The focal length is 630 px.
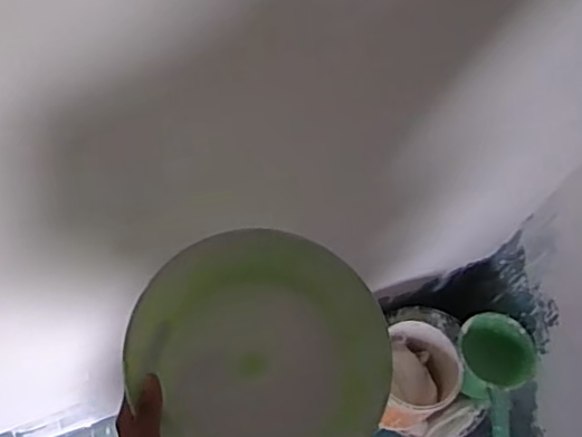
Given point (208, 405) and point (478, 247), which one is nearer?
point (208, 405)

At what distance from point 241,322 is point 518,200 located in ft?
2.358

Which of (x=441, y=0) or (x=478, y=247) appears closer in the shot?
(x=441, y=0)

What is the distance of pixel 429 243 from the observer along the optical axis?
124.2 cm

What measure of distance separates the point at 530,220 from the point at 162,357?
83.8 centimetres

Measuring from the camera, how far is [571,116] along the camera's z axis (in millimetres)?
930

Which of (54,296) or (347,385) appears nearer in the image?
(347,385)

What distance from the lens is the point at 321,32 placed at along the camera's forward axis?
731mm

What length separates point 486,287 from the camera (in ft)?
4.398

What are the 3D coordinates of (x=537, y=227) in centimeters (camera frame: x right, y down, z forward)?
(44.0, 1.6, 112.5)

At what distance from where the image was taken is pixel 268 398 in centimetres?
53.4

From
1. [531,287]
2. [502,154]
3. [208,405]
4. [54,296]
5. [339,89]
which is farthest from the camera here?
[531,287]

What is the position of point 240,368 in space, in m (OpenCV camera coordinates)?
(-0.043, 0.127, 0.538)

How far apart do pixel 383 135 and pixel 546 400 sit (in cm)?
70.8

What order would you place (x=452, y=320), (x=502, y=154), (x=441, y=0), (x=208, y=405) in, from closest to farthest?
(x=208, y=405), (x=441, y=0), (x=502, y=154), (x=452, y=320)

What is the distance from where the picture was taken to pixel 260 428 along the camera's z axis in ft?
1.703

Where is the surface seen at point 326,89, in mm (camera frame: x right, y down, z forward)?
(43, -156, 771)

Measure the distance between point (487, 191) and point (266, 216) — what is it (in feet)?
1.474

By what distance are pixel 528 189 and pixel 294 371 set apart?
2.259 ft

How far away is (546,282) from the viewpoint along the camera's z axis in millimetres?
1133

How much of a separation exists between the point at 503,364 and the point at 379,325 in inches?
29.62

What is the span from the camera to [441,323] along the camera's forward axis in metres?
1.319

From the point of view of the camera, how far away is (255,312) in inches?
21.74
